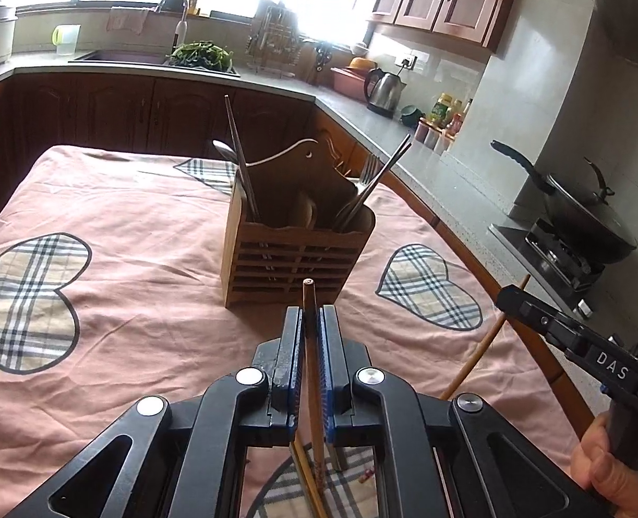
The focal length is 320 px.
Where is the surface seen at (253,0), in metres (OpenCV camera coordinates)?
(-0.389, -1.560, 1.464)

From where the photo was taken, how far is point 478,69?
1.12 m

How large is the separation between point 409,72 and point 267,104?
860 millimetres

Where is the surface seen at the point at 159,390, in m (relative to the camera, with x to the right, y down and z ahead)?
(-0.139, 0.121, 0.245)

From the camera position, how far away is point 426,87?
141.9cm

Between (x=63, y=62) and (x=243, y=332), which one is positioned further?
(x=63, y=62)

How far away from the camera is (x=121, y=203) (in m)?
0.42

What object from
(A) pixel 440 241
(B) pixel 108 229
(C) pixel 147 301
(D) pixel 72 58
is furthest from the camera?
(D) pixel 72 58

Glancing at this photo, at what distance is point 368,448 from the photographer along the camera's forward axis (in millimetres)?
272

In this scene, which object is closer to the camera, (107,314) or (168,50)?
(107,314)

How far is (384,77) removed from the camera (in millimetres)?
1401

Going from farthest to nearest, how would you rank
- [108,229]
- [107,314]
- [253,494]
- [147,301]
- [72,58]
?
[72,58], [108,229], [147,301], [107,314], [253,494]

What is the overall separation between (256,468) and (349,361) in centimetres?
20.7

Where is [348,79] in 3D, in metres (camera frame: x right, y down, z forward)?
(0.174, -1.011, 1.614)

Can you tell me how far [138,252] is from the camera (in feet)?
1.18

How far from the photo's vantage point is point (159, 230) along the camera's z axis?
40.5cm

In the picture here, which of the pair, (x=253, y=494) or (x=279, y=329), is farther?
(x=279, y=329)

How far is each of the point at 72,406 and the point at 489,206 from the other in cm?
99.4

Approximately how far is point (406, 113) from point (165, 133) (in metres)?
1.13

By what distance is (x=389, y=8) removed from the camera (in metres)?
1.22

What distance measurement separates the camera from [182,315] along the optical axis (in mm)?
318

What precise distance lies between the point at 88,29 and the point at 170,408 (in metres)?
2.01

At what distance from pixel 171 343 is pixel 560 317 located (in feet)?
1.06
